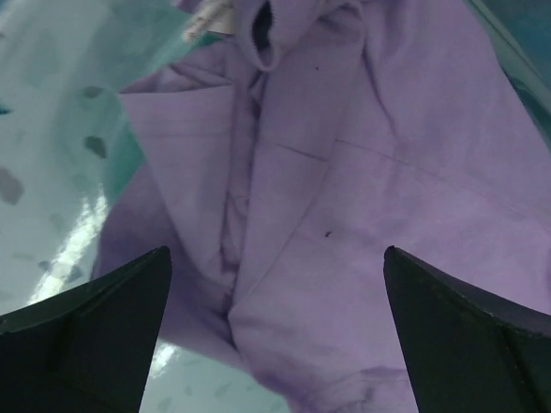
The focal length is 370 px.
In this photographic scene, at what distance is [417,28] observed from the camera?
16.4cm

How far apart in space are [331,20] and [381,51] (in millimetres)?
28

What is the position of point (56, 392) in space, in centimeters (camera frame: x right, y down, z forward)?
(-4.4, 3.8, 7.4)

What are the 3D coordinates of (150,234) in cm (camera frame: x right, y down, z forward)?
(-6.3, 1.4, 18.6)

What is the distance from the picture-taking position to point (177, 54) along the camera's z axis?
0.563 ft

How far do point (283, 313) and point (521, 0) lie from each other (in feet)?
0.623

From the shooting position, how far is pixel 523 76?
0.180 m

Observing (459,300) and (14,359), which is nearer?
(14,359)

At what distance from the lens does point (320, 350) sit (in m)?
0.209

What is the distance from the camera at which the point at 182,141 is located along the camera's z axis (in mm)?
165

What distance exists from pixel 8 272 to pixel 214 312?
4.44 inches

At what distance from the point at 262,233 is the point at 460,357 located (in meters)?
0.112

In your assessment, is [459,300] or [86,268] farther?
[86,268]

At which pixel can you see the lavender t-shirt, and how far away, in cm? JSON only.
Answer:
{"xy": [348, 199], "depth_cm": 18.7}

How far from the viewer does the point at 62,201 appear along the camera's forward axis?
189 mm

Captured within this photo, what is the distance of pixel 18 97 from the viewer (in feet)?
0.561

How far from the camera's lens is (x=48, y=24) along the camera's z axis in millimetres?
163

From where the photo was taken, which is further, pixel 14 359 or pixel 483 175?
pixel 483 175
